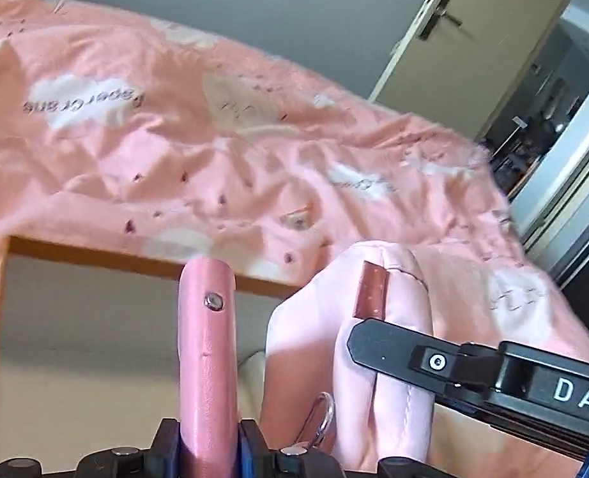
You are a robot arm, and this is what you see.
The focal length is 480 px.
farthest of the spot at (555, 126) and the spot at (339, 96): The spot at (555, 126)
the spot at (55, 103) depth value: 0.59 metres
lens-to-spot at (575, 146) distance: 3.01 metres
